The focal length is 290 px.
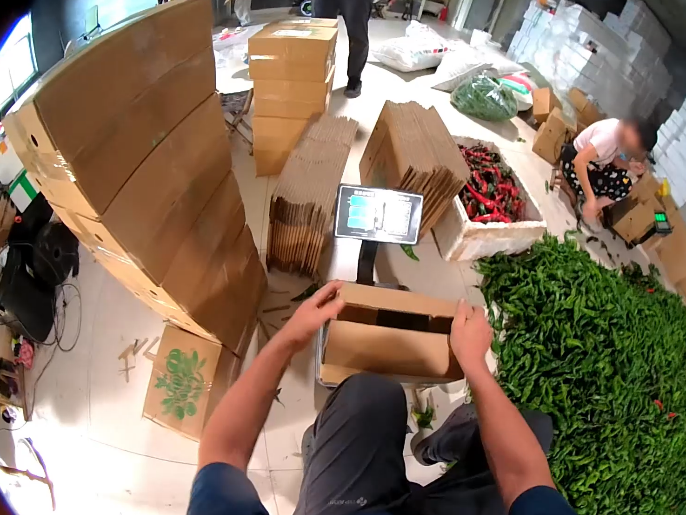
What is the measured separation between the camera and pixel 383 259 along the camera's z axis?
1088 millimetres

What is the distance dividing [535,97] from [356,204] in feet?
6.91

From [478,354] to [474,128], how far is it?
1.81 m

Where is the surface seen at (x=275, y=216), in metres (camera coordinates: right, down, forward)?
(-0.189, -0.114, 0.778)

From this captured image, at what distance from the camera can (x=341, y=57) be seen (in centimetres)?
167.8

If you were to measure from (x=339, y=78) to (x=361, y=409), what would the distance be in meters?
1.96

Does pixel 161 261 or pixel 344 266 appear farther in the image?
pixel 344 266

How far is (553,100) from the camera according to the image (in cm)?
156.2

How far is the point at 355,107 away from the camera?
166.2 cm

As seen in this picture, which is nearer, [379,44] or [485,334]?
[485,334]

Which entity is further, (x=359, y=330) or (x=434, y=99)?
(x=434, y=99)

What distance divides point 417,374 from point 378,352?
98mm

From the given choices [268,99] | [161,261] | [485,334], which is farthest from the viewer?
[268,99]

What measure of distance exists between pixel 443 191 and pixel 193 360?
3.008 ft

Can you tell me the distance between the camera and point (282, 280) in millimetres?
1023

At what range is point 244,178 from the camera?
1318 millimetres

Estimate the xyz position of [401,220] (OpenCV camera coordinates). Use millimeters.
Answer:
(159, -104, 773)

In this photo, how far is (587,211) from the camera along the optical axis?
113.9 centimetres

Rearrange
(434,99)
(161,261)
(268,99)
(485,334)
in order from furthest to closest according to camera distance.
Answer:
(434,99)
(268,99)
(485,334)
(161,261)

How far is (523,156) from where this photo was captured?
5.253ft

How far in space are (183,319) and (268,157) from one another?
78.2 centimetres

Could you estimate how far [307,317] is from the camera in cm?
48.7

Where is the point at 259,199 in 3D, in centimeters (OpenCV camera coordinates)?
(-39.8, -27.0, 129.1)
